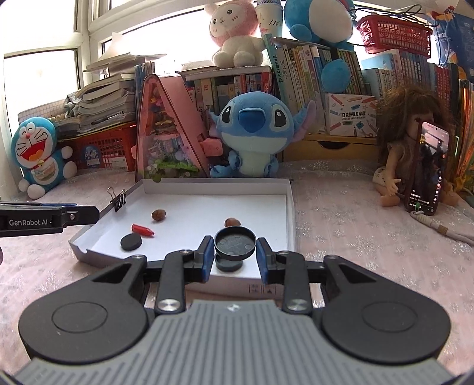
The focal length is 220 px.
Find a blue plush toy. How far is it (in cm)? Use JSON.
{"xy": [255, 125], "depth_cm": 36.7}
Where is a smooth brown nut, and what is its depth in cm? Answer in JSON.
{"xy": [158, 215], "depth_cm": 34.0}
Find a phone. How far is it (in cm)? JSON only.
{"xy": [423, 189], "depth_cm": 28.7}
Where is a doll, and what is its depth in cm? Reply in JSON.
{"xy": [408, 106], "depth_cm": 28.4}
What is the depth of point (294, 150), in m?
0.476
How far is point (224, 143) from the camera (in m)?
0.444
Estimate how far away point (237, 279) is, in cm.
19.3
